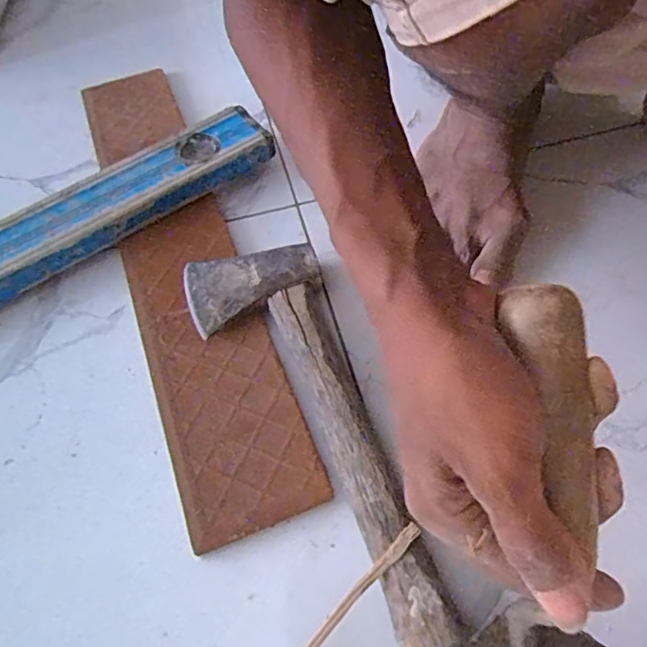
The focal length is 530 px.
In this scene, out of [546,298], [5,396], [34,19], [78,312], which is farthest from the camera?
[34,19]

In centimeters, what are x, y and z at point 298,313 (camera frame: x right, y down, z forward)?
(-1.8, -0.7, 37.4)

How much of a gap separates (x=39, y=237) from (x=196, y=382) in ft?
0.60

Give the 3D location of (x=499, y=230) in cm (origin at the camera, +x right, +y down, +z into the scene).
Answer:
(13.5, -7.1, 40.4)

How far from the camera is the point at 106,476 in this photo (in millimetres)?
344

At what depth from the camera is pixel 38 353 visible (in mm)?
397

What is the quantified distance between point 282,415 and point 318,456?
0.04 meters

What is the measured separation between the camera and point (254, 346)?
37.6 centimetres

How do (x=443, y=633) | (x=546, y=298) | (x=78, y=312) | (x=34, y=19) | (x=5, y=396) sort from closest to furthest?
(x=546, y=298)
(x=443, y=633)
(x=5, y=396)
(x=78, y=312)
(x=34, y=19)

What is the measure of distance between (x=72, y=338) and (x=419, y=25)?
1.109 feet

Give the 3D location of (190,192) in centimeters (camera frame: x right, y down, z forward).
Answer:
(-11.3, -11.2, 44.8)

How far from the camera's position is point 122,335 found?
15.97 inches

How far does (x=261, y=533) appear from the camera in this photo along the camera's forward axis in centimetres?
31.9

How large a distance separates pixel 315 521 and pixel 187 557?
0.08 m

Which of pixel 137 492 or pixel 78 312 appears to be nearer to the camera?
pixel 137 492

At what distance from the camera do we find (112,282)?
0.43 meters

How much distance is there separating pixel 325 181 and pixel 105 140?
13.73 inches

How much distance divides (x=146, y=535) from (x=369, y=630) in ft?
0.47

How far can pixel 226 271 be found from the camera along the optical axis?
0.40 meters

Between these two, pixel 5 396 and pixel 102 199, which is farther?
pixel 102 199

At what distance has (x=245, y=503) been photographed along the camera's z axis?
318 millimetres

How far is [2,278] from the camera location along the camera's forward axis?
401mm

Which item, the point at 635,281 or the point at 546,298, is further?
the point at 635,281
